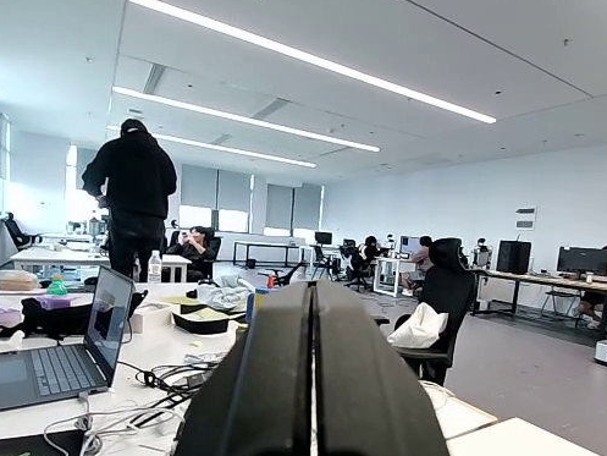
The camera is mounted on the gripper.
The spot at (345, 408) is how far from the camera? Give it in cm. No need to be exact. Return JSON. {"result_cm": 5}
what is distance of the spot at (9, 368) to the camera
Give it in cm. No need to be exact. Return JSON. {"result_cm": 83}
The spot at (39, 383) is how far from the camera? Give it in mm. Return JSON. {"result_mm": 764}
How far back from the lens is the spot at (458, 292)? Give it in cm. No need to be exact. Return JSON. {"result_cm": 168}
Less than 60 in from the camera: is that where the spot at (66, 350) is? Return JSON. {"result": true}
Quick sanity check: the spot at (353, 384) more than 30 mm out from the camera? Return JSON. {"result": true}
